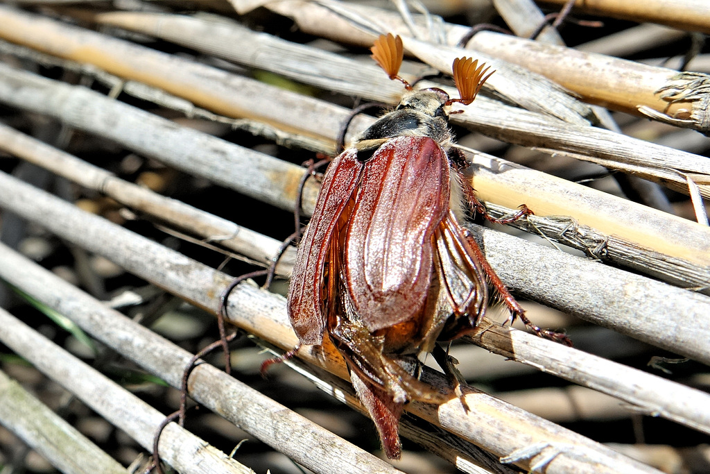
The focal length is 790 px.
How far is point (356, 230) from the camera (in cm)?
6.0
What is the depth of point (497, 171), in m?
0.07
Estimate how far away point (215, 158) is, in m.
0.08
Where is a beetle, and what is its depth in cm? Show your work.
Location: (395, 247)
Edge pixels: (387, 454), (401, 39)
Size in pixels = sqrt((401 - 387)**2 + (454 - 39)**2) = 415 px
True size ~ 3.1 cm
Depth = focal length * true size / size in pixels = 790 * 3.1 / 415 = 5.9 cm
